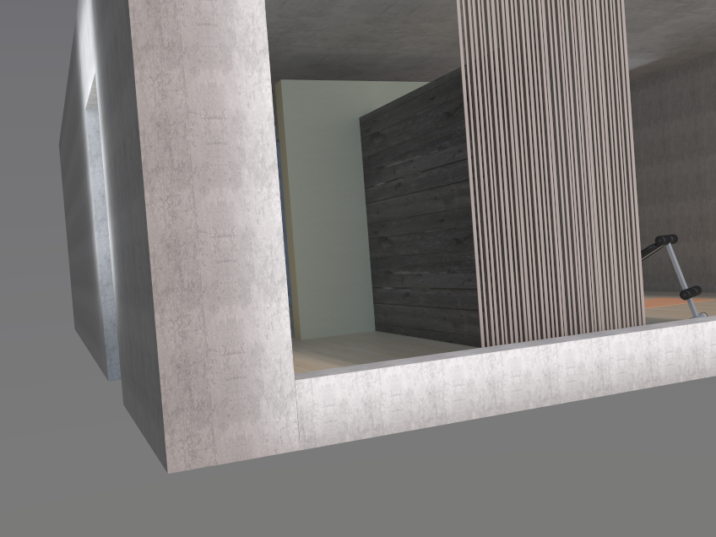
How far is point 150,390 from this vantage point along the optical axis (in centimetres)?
337

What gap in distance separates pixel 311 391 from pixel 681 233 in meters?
7.40

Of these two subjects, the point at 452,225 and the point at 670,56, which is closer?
the point at 452,225

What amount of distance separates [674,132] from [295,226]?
5114 mm

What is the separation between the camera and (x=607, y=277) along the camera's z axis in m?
4.24

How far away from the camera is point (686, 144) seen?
30.1 ft

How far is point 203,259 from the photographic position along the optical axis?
3131mm

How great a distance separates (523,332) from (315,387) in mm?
1317

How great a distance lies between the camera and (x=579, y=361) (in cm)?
390

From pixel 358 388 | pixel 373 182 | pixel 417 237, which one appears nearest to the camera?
pixel 358 388

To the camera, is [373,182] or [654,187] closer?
[373,182]

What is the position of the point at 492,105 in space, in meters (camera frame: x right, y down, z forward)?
(0.71, -0.86, 3.98)

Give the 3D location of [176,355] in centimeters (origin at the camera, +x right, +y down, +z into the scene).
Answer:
(-75, 36, 308)

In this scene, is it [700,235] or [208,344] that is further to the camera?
[700,235]

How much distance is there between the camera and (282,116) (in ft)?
23.7

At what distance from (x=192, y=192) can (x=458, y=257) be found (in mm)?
3217

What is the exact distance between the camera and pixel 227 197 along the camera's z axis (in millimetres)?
3172

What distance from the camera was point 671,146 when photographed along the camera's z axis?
30.7 ft

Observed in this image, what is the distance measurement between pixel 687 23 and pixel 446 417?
558 centimetres

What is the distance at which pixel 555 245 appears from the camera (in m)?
4.10

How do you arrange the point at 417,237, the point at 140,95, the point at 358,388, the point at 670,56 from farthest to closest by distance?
the point at 670,56, the point at 417,237, the point at 358,388, the point at 140,95

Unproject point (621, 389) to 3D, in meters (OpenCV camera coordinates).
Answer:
(1.40, 0.64, 4.01)

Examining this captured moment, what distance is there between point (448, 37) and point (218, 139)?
4.53 metres
